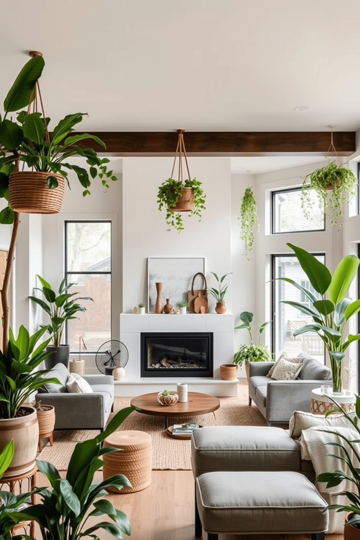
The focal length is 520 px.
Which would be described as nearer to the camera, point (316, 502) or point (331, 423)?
point (316, 502)

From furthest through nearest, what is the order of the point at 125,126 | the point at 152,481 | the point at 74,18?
the point at 125,126 → the point at 152,481 → the point at 74,18

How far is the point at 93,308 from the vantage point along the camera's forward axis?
26.8 ft

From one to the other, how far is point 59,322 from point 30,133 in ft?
15.0

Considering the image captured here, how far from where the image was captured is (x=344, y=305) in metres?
4.34

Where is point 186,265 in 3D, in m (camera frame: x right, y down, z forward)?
(0.10, -0.06, 7.38)

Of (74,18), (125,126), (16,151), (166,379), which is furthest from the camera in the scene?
(166,379)

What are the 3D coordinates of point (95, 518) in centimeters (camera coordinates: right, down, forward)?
(-58, 171, 356)

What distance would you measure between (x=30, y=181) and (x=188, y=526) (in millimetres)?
2432

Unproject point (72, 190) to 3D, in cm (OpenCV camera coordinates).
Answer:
(-167, -123, 804)

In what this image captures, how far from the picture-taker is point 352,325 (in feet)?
19.3

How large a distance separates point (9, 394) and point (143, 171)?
5.50 m

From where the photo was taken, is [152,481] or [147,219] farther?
[147,219]

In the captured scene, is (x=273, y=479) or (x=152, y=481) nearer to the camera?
(x=273, y=479)

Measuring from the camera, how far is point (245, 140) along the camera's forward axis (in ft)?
17.1

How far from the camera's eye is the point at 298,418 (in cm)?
335

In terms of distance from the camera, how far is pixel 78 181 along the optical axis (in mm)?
7945

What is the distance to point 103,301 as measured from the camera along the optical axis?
8.17 m

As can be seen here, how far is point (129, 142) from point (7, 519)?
155 inches

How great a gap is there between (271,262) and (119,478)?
20.1 ft

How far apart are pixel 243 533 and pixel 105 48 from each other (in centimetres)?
291

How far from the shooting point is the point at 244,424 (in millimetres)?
5656

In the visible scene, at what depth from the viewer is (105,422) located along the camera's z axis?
5145mm
